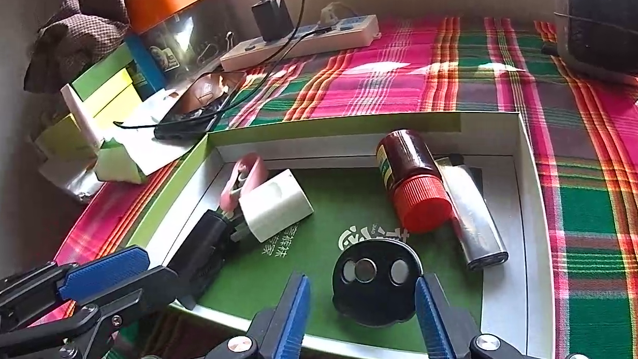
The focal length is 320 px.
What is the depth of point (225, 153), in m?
0.258
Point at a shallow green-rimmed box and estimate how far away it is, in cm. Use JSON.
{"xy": [531, 217], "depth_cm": 14.6}
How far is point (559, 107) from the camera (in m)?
0.224
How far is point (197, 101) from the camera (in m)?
0.350
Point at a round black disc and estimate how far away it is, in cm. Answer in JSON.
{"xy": [376, 277], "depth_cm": 13.4}
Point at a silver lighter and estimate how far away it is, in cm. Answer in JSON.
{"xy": [474, 215], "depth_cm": 16.0}
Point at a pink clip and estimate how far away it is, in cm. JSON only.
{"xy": [244, 176], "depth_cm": 22.6}
